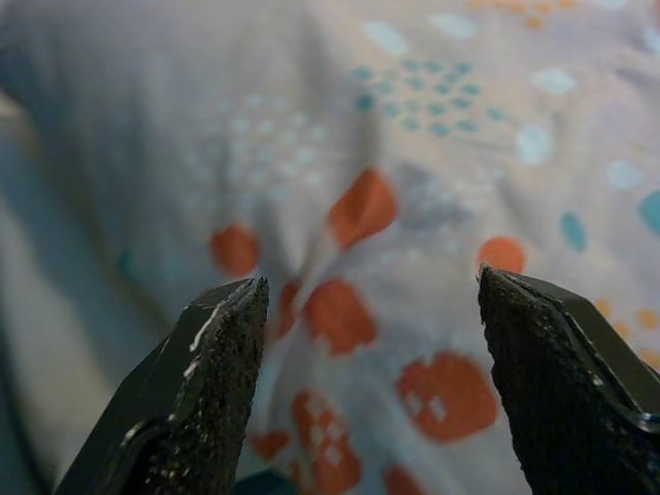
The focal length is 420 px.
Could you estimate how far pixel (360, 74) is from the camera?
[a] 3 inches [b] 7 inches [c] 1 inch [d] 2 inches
[b] 7 inches

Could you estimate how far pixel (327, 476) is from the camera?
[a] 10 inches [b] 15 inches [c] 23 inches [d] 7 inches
[d] 7 inches

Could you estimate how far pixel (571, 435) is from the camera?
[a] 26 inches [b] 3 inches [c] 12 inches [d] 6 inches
[b] 3 inches

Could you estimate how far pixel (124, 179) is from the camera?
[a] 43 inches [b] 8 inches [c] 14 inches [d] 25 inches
[b] 8 inches

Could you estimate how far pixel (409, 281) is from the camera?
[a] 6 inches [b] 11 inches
[a] 6 inches

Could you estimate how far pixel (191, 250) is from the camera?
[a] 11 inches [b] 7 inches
[b] 7 inches

